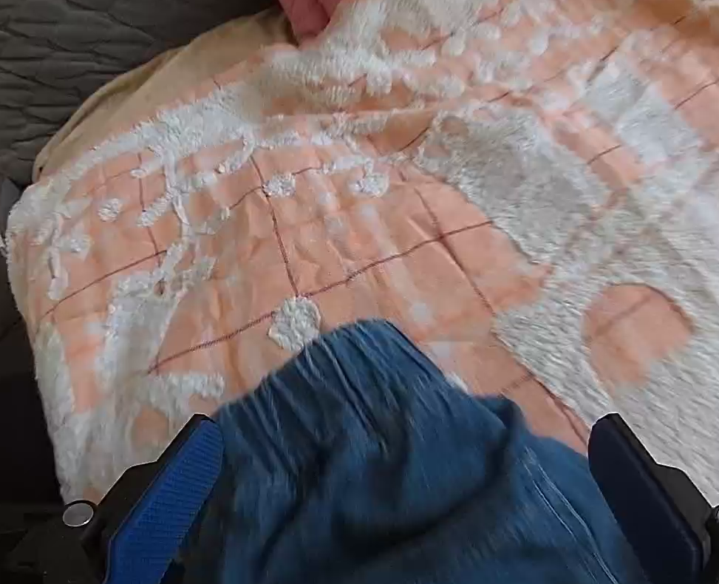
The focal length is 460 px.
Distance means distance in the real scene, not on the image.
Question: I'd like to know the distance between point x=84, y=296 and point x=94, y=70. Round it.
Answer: 29 centimeters

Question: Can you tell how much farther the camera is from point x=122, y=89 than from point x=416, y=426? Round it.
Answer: 26 centimeters

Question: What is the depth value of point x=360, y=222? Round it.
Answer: 23 centimeters

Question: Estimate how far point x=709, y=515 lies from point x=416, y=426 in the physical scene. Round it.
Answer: 8 centimeters

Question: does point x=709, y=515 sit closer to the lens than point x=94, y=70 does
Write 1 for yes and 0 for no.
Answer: 1

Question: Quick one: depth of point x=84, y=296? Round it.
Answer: 23 centimeters

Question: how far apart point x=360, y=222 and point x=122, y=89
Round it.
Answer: 33 centimeters

